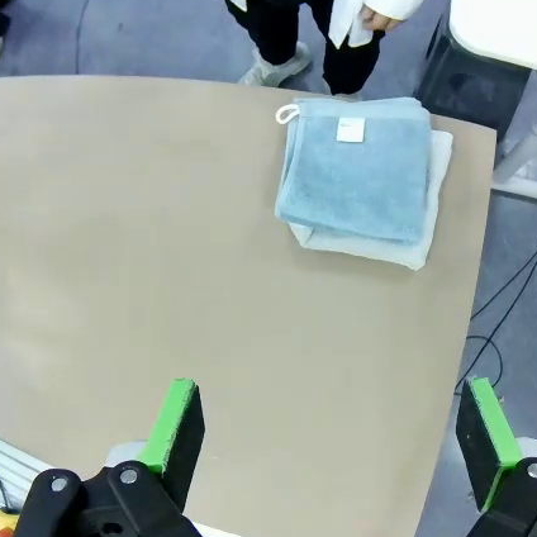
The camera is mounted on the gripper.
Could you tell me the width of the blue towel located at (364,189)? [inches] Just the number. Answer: 7.0
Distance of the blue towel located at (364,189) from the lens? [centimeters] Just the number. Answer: 52.3
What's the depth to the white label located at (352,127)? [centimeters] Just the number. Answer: 54.5
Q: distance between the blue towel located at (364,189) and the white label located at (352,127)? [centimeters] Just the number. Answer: 8.7
